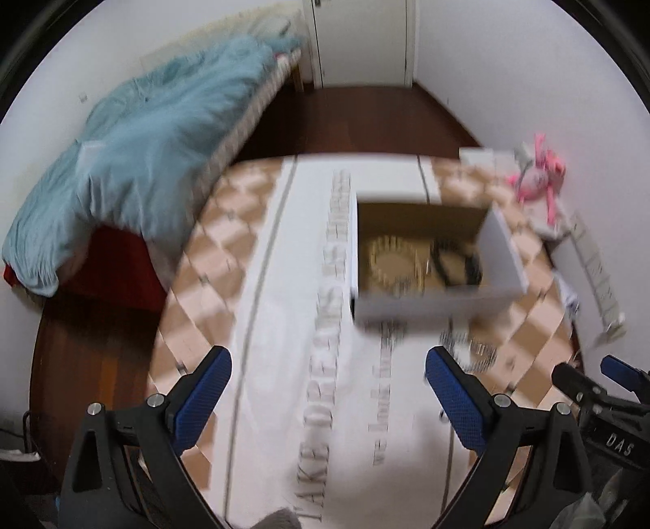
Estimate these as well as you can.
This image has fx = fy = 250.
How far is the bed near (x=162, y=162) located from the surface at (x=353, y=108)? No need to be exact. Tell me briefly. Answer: Close to 64 in.
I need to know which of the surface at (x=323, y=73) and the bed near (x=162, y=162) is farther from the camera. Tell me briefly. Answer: The surface at (x=323, y=73), I'd say.
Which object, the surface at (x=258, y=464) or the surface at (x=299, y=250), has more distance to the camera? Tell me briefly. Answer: Probably the surface at (x=299, y=250).
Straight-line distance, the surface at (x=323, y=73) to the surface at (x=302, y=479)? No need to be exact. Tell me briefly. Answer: Approximately 102 in.
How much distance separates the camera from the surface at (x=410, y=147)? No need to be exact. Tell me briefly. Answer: Roughly 47 in.
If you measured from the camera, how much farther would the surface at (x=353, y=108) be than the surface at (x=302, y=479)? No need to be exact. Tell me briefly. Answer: 52 in.
